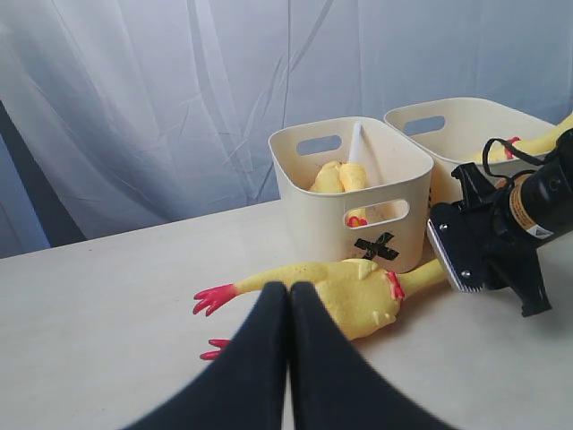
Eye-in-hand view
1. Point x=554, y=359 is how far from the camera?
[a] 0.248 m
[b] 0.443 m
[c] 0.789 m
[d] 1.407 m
b
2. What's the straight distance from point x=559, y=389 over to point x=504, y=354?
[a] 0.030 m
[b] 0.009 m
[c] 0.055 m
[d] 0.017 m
c
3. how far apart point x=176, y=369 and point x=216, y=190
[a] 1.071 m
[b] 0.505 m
b
